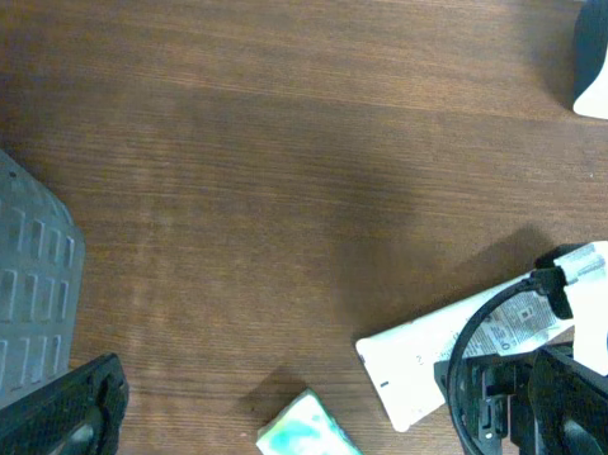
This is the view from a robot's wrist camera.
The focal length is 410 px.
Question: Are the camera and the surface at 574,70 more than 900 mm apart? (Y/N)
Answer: N.

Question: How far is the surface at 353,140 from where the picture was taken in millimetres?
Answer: About 383 mm.

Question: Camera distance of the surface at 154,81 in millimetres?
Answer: About 389 mm.

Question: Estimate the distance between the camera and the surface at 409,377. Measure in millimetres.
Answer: About 323 mm.

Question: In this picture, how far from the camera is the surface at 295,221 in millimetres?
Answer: About 363 mm.

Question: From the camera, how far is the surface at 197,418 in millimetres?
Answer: About 324 mm.

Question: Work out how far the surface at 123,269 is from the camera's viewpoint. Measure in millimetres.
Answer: About 349 mm.

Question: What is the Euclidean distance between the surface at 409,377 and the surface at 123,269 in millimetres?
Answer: About 249 mm.

